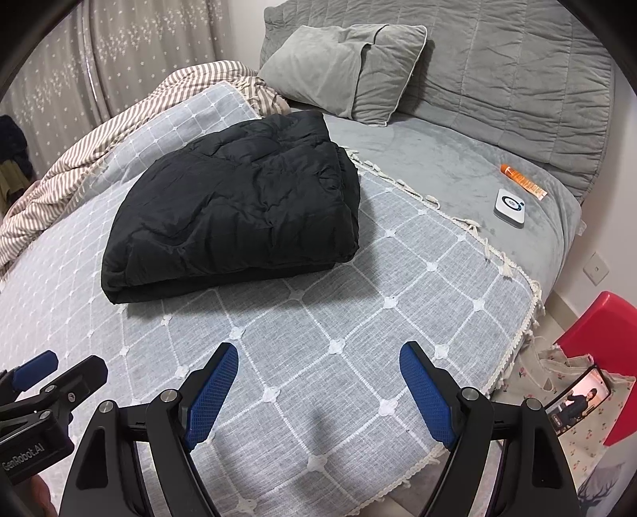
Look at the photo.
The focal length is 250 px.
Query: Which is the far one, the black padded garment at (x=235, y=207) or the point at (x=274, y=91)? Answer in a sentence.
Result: Of the black padded garment at (x=235, y=207) and the point at (x=274, y=91), the more distant from the viewpoint is the point at (x=274, y=91).
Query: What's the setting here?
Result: It's a bed in an indoor room, with patterned curtains behind it.
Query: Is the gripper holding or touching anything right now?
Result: Nothing, the jaws are open and empty.
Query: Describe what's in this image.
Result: A folded black padded garment lies on a bed with a pale checked cover, with a grey pillow, an orange tube and a small white device behind it, and black gripper jaws with blue pads in front.
